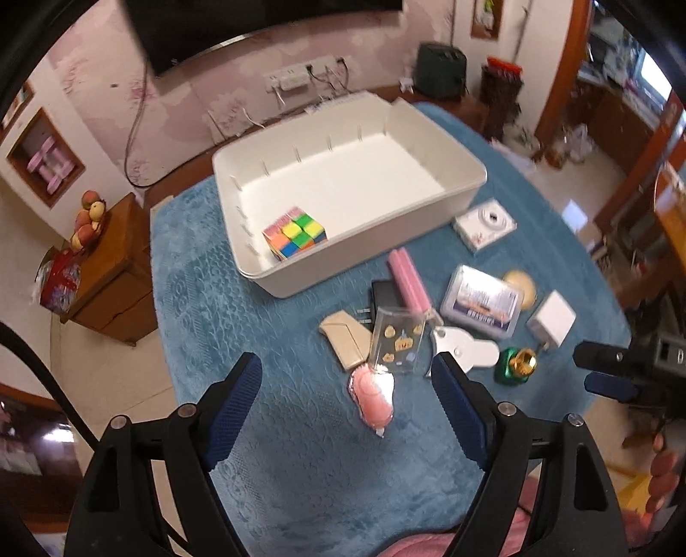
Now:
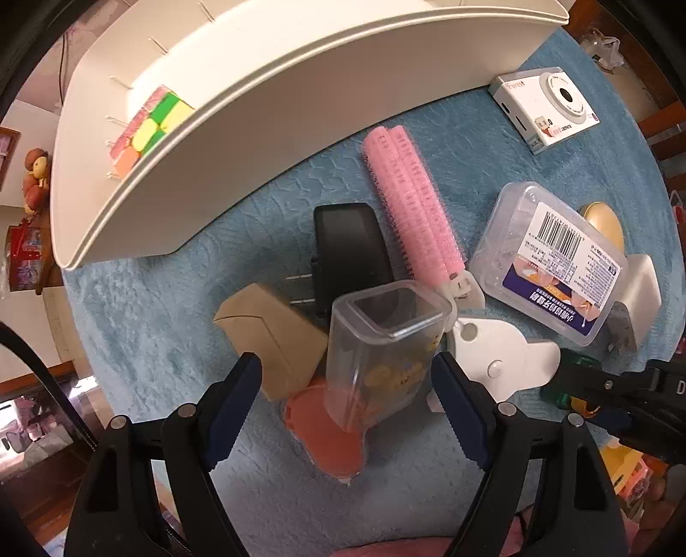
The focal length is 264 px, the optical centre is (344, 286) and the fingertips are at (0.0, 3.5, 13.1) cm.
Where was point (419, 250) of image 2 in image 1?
[410, 301]
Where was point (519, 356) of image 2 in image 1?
[471, 346]
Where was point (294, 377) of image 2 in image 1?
[360, 356]
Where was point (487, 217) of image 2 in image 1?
[446, 286]
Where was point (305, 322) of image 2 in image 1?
[367, 330]
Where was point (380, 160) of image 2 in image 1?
[394, 264]
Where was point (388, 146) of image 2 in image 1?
[397, 258]
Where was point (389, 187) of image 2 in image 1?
[398, 275]
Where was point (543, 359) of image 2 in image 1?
[487, 350]
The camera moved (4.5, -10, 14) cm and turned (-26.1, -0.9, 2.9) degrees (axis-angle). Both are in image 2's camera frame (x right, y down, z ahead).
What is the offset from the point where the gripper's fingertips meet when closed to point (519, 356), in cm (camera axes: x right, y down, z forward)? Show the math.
In image 1: (471, 346)
Lens distortion: noticeable, but triangulation still works here
With the camera's turn undone = (471, 346) rotated by (26.1, 0.9, -2.9) degrees = (477, 217)
Parallax in y = 217 - 356 = -139 px
Pixels from centre = 217 - 286 = -69 px
Depth = (focal length × move down - pixels from centre × move ahead) / parallax = (264 × (-10) - (-69) × 14) / (-139) = (-2640 - (-966)) / (-139) = -1674 / (-139) = 12.0 cm
Right of the camera ≈ 9.8 cm
Down from the camera ≈ 3.9 cm
Offset = (right, down, depth) - fingertips = (9.8, 3.9, 12.0) - (0.0, 3.5, 13.1) = (9.8, 0.4, -1.1) cm
If I closed now, would that point be between the fingertips? no
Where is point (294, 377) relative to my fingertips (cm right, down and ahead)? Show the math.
In image 1: (360, 356)
Lens distortion: small
With the camera's turn undone = (360, 356) rotated by (26.1, 0.9, -2.9) degrees = (364, 233)
Parallax in y = 233 - 377 = -144 px
Pixels from centre = 233 - 286 = -53 px
Depth = (focal length × move down - pixels from centre × move ahead) / parallax = (264 × (-10) - (-53) × 14) / (-144) = (-2640 - (-742)) / (-144) = -1898 / (-144) = 13.2 cm
Right of the camera ≈ -2.6 cm
Down from the camera ≈ 4.8 cm
Offset = (right, down, depth) - fingertips = (-2.6, 4.8, 13.2) - (0.0, 3.5, 13.1) = (-2.6, 1.3, 0.1) cm
If I closed now, would that point be between the fingertips? maybe
